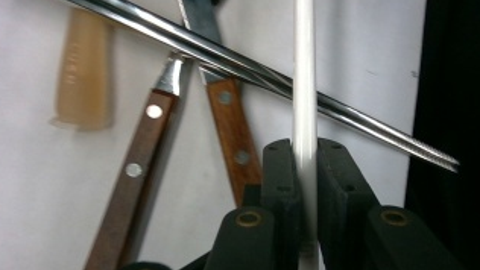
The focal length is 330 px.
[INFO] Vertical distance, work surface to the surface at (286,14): 0.0 cm
